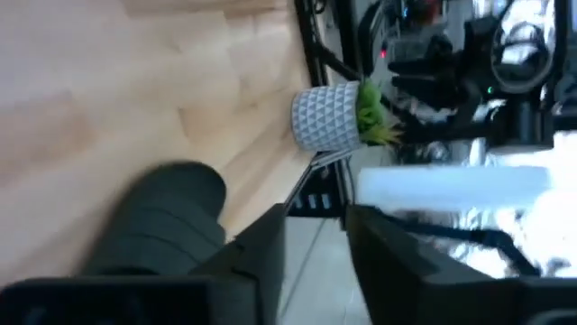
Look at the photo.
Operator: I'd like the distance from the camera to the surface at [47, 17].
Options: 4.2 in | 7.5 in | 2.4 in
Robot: 7.5 in
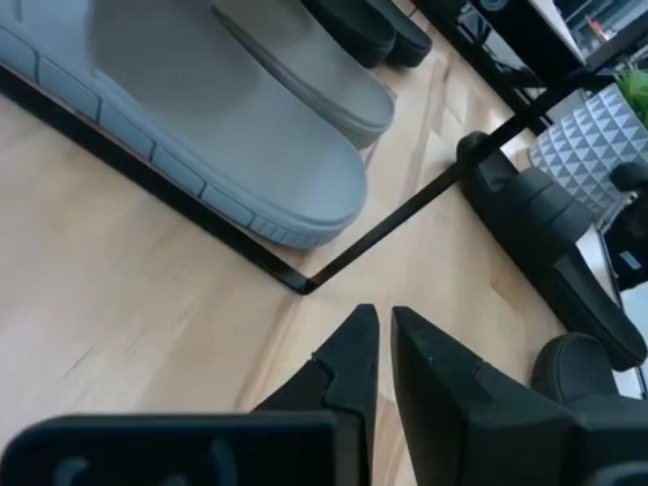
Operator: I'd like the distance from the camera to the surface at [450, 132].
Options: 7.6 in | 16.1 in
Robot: 16.1 in
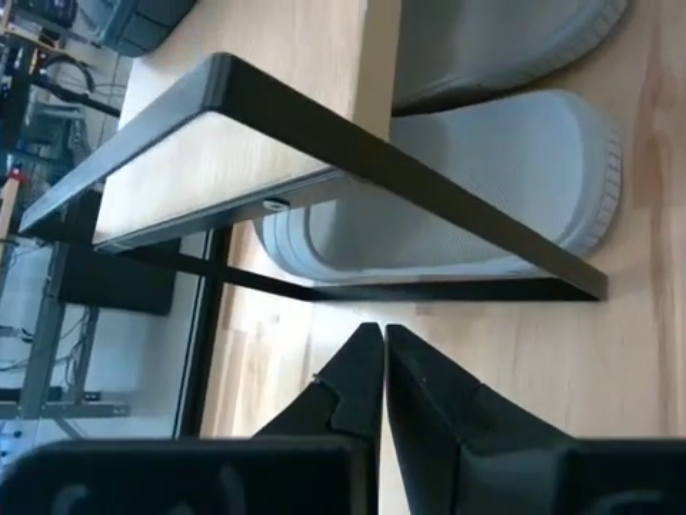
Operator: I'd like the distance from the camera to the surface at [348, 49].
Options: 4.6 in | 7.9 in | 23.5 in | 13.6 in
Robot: 4.6 in
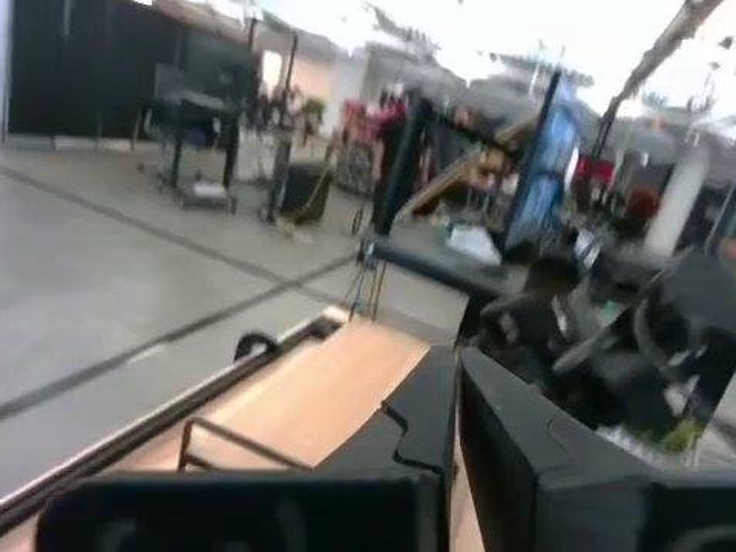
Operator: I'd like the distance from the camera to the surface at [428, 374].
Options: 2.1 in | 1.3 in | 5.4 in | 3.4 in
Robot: 3.4 in
